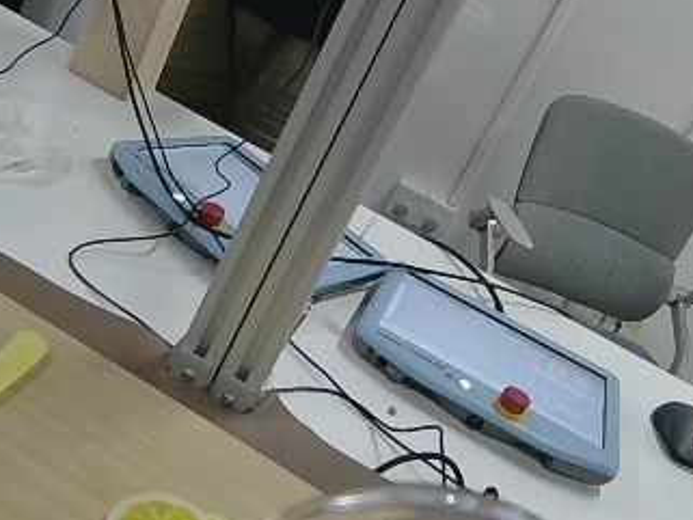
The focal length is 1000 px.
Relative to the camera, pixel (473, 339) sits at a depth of 112.1 centimetres.
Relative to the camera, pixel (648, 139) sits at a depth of 212.0 centimetres.
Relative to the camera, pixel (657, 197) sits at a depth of 218.0 centimetres.
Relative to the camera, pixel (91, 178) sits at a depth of 110.7 centimetres.
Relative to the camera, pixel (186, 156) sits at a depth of 120.9 centimetres.
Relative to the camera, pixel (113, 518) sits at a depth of 53.5 centimetres.
